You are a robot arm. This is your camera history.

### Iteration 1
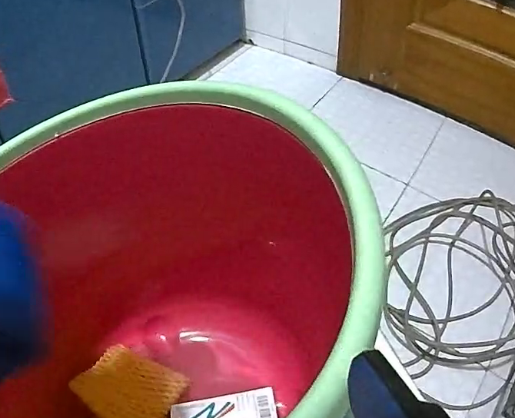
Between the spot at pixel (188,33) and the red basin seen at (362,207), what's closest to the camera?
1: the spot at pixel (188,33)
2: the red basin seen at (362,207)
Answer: 2
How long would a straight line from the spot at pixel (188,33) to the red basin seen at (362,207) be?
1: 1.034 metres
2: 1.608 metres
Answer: 1
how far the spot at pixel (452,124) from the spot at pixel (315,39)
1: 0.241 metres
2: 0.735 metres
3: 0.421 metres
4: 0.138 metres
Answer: 3
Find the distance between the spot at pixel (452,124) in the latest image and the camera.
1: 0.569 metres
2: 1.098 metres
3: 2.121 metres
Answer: 2

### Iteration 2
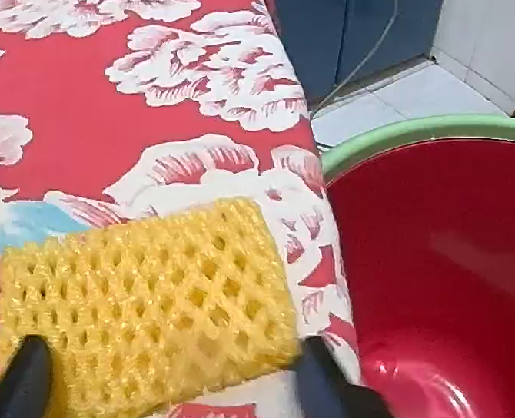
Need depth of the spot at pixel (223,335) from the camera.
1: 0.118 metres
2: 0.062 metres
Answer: 1
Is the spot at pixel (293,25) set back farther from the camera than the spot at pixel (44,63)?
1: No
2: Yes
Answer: 2
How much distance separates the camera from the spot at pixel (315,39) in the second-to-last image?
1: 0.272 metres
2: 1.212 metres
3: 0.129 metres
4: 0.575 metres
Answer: 2
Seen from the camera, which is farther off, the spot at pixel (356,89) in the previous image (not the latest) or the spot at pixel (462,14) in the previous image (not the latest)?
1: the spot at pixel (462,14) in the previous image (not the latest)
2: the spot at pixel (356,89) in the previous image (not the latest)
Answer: 2
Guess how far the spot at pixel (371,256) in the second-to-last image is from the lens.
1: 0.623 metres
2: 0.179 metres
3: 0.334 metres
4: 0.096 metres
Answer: 2
